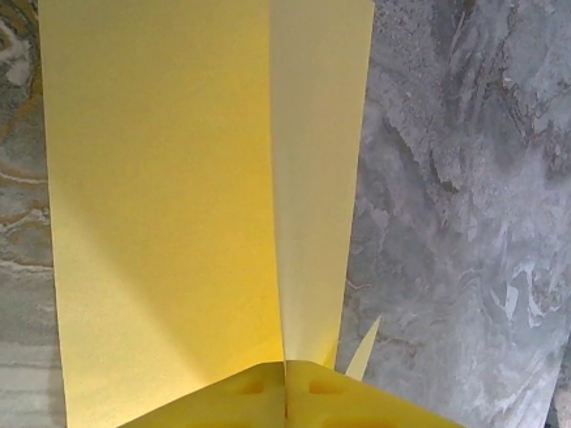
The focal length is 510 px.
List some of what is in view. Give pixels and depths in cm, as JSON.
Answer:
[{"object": "paper", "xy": [165, 172], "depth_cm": 11.3}]

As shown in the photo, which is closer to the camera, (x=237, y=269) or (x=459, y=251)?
(x=237, y=269)

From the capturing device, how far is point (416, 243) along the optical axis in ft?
0.724

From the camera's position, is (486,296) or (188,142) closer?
(188,142)

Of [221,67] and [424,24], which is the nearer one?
[221,67]

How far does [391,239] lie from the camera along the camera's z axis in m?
0.204

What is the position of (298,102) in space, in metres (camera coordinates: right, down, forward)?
(0.003, -0.030, 0.138)

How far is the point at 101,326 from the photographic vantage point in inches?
4.44

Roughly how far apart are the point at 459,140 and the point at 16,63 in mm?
187

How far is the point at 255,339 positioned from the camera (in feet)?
0.468

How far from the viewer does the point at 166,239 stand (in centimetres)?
11.7

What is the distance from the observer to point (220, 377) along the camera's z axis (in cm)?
13.9

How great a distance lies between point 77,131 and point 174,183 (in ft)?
0.080

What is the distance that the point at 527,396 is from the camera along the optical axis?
1.477ft

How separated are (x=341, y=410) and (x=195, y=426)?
2.1 centimetres

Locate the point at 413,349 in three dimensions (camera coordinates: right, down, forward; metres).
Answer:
(0.061, 0.064, 0.246)

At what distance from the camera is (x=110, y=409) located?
0.120 m

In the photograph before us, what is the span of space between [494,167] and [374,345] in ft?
0.391
